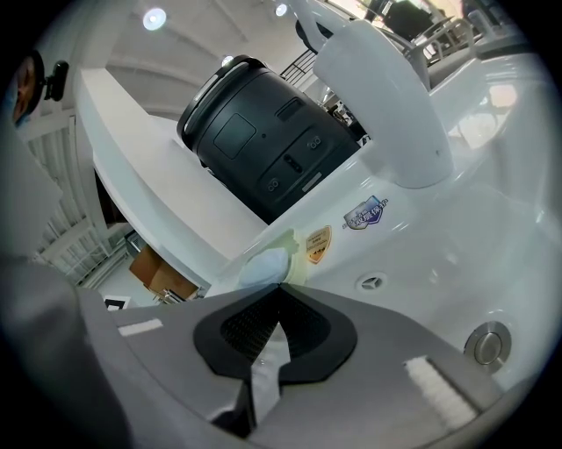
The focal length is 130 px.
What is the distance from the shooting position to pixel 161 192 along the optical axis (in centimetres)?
27.6

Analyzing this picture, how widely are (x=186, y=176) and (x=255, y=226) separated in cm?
29.5

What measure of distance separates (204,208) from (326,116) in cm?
55.9

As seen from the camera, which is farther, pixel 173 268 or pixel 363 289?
pixel 173 268

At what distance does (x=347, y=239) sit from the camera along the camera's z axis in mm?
105

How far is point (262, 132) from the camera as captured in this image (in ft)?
1.448

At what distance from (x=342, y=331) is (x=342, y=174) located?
146mm

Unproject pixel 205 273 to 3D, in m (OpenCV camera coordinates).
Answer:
(-0.247, 0.170, 0.384)

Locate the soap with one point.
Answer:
(263, 267)

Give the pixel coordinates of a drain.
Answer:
(490,344)

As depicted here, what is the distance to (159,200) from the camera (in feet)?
0.880

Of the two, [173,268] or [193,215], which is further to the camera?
[173,268]

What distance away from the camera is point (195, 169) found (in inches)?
16.56

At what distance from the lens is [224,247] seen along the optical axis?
33.5 centimetres

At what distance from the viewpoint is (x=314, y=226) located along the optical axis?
5.95 inches

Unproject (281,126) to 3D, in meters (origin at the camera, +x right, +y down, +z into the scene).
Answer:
(-0.001, -0.350, 0.432)

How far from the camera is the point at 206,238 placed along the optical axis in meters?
0.312

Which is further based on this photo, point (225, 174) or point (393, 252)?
point (225, 174)

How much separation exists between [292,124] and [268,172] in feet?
0.665
